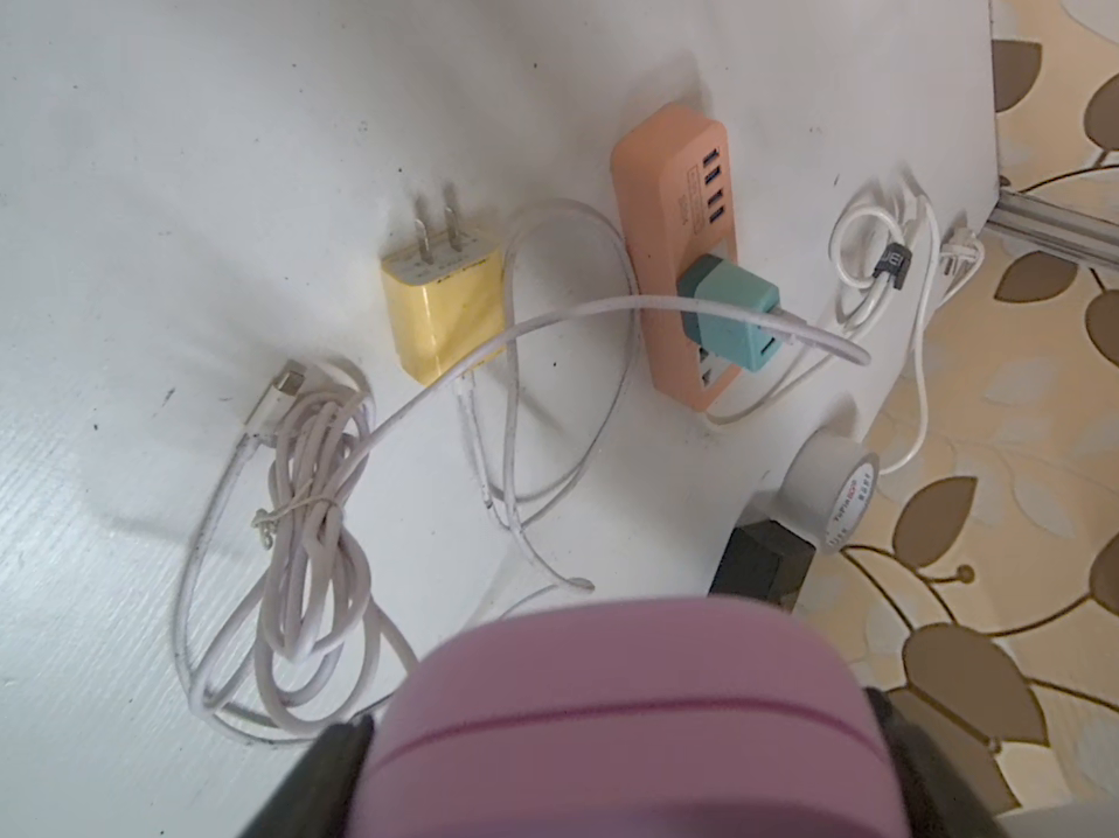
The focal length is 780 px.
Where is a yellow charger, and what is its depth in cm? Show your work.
Position in the image: (445, 278)
Edge pixels: (388, 307), (502, 285)
Apparent span = sqrt((502 - 388)**2 + (307 - 285)**2) = 116 px
True span ~ 4.2 cm
Depth = focal length * true span / apparent span = 780 * 4.2 / 116 = 28.2 cm
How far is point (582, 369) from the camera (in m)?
0.40
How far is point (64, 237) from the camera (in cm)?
20.9
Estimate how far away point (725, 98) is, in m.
0.41
